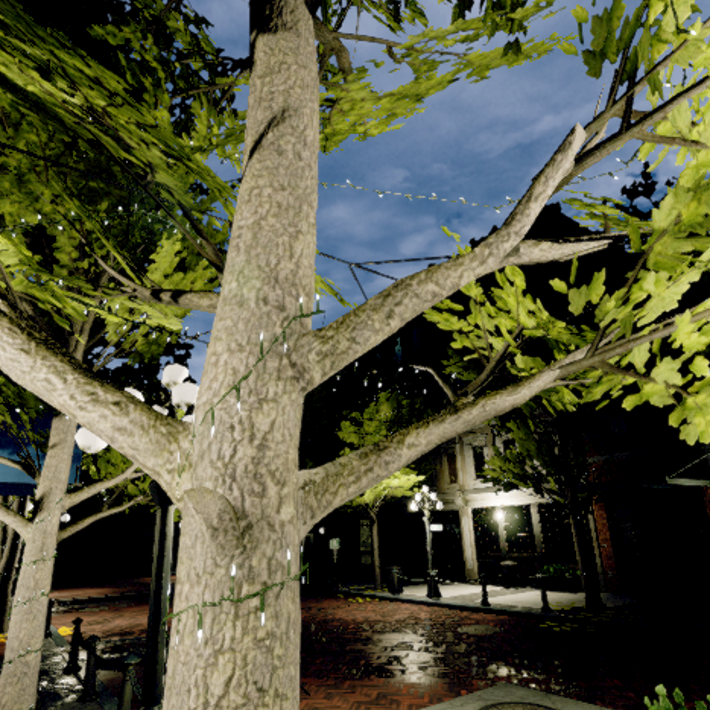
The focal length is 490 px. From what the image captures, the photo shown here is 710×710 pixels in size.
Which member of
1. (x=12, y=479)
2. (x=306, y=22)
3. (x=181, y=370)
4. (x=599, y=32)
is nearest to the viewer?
(x=599, y=32)

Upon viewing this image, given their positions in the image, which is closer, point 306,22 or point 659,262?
point 659,262

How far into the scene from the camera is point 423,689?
7.02 meters

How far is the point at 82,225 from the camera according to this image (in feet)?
18.7

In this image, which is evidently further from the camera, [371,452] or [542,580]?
[542,580]

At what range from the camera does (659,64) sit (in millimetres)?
1539

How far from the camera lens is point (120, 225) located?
584 cm

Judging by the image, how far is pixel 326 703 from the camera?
6597mm

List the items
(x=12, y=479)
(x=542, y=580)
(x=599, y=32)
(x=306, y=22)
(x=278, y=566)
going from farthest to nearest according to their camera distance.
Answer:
(x=542, y=580), (x=12, y=479), (x=306, y=22), (x=599, y=32), (x=278, y=566)

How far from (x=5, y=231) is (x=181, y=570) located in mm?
5811

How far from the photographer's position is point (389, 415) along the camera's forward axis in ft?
63.2

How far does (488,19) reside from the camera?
2.80 metres

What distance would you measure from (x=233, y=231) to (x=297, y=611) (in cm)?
113

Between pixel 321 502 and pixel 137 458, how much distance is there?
0.51 m

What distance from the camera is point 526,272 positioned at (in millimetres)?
14382

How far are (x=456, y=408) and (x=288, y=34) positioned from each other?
1.51m

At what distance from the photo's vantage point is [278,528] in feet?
3.85

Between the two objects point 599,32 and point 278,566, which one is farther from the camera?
point 599,32

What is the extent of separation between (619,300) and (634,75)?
26.8 inches

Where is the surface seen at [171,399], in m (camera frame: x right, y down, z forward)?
(-1.70, 0.42, 4.46)

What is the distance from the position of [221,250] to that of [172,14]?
13.0ft

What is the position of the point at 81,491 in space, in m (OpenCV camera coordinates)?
(-3.28, 1.66, 5.74)

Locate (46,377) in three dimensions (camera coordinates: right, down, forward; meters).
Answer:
(-0.79, 0.06, 1.24)
